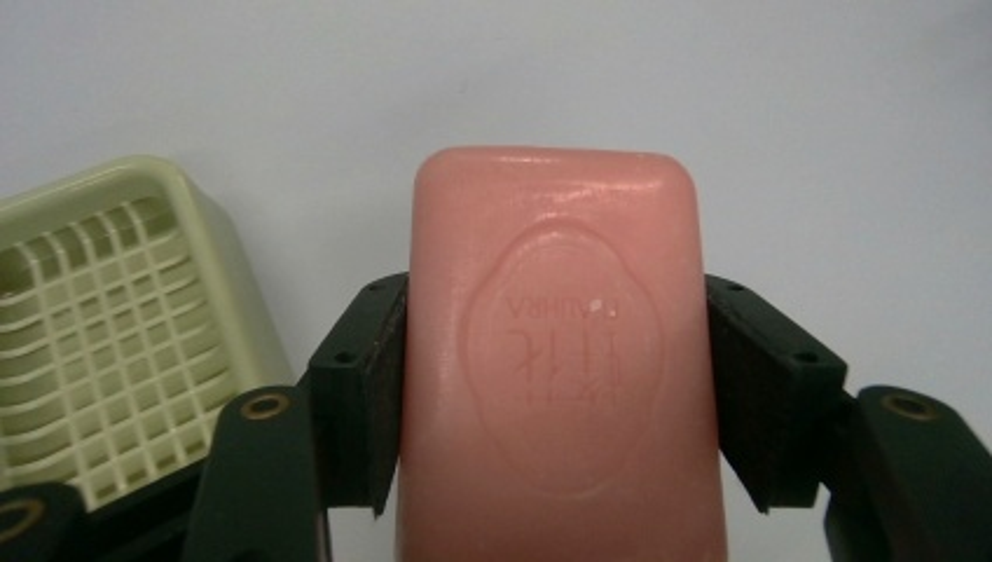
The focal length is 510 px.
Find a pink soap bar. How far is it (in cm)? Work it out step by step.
Pixel: (560, 464)
Opposite edges: (408, 354), (707, 354)
Apparent size = 707 - 408 = 299 px
Real size ~ 4.9 cm
Depth = focal length * real size / apparent size = 510 * 4.9 / 299 = 8.4 cm
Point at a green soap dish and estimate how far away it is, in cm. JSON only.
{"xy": [139, 340], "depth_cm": 16.5}
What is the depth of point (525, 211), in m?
0.085
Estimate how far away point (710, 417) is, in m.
0.082
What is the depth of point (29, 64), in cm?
22.8
